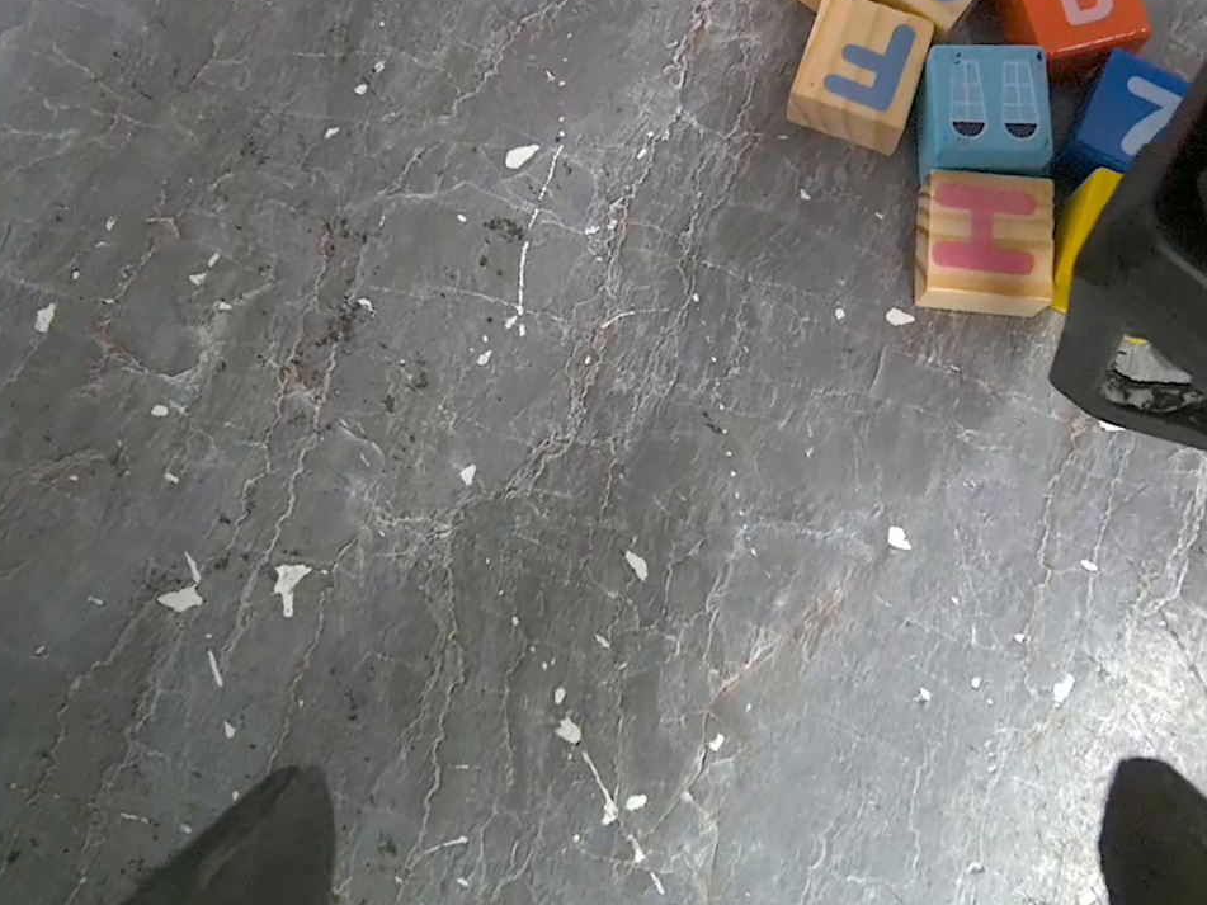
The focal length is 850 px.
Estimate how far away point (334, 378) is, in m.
0.209
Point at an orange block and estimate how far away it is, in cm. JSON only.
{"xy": [1070, 4], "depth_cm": 21.8}
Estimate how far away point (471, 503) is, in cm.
20.3
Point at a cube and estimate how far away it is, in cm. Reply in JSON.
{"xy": [986, 83], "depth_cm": 20.8}
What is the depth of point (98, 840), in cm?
18.5
